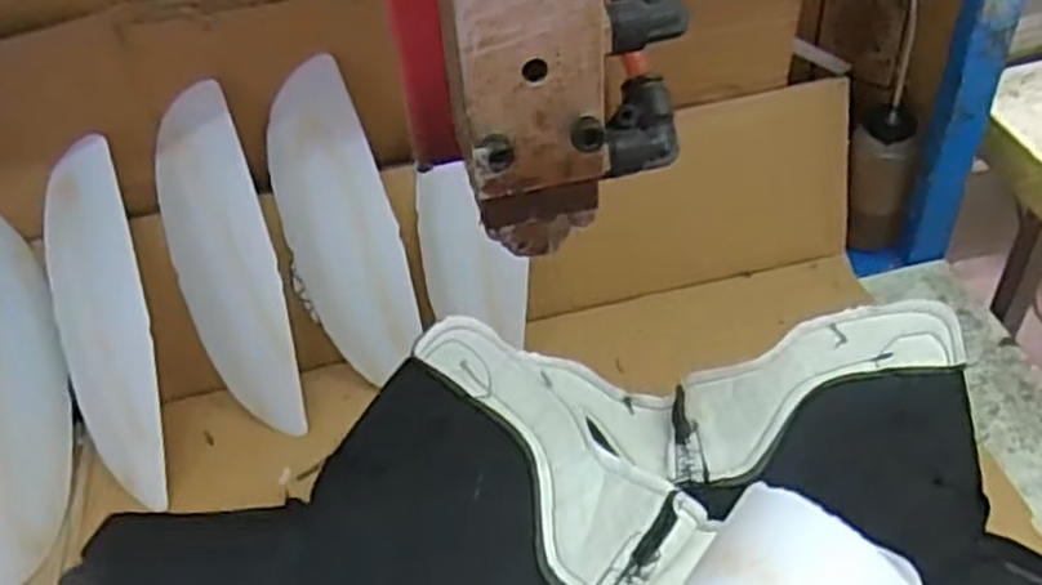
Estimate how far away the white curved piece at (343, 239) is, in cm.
56.4
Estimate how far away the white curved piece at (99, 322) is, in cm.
55.2
